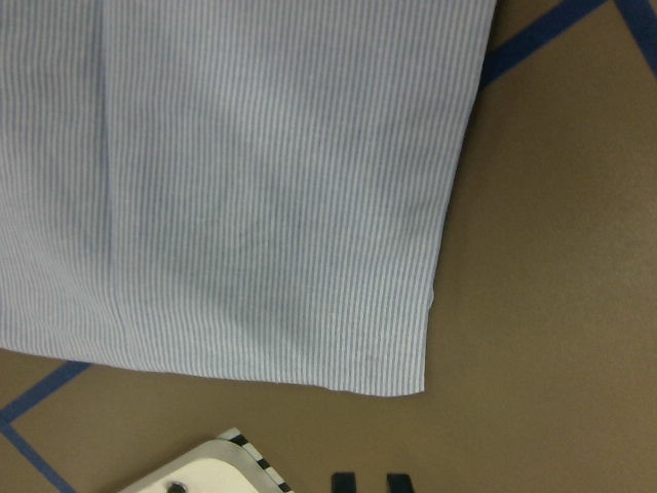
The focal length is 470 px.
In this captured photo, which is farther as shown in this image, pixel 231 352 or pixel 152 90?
pixel 231 352

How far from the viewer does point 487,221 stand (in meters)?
0.209

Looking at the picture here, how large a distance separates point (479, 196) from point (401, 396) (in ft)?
0.350

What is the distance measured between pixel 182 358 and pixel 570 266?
0.628 feet

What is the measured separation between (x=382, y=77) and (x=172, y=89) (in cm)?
9.0

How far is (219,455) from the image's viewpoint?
10.00 inches

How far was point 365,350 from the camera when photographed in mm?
229

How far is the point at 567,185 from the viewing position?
201mm

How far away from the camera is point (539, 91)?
0.192m

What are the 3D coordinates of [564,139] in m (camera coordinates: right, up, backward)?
(0.097, 0.044, -0.196)

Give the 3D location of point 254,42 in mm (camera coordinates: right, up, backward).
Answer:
(-31, 82, -193)

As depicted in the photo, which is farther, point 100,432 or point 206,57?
point 100,432

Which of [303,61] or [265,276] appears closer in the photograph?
[303,61]

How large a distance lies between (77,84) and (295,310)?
0.140m

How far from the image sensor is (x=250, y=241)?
218mm

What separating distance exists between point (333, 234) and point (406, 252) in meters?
0.033

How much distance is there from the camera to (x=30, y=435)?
0.284m

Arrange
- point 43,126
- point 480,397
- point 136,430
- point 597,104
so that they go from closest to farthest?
point 597,104 → point 43,126 → point 480,397 → point 136,430

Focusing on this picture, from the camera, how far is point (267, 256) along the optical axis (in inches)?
8.63

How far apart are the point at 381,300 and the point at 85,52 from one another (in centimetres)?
16.9

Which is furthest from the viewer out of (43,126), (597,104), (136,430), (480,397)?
(136,430)

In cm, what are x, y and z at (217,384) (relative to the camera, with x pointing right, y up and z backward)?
(-6.0, -7.4, -25.3)

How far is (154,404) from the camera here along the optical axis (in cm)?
26.4
